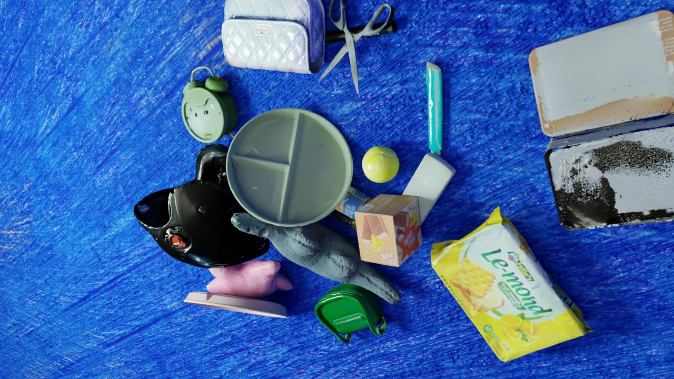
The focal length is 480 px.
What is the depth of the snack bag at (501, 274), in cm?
80.9
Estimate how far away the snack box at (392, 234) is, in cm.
84.5
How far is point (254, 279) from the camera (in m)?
1.042
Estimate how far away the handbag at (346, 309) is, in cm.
99.3
